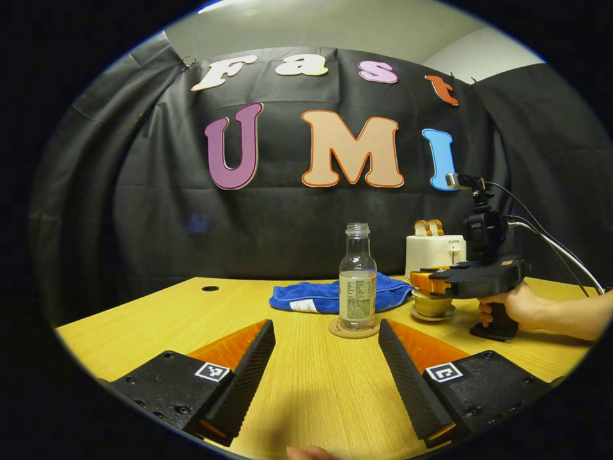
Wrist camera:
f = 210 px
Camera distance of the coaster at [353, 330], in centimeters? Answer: 29.0 centimeters
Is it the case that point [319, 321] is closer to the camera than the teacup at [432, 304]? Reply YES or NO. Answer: NO
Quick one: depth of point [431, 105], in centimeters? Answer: 59.8 centimeters
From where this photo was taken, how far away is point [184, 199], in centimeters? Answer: 63.7 centimeters
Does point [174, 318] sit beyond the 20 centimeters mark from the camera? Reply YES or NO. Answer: YES
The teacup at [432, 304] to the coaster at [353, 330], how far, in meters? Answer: 0.140 meters
